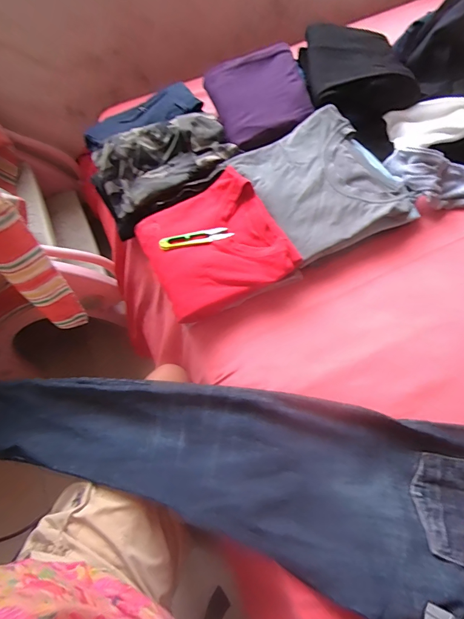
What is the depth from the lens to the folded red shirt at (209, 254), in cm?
59.0
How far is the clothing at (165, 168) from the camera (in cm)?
68.8
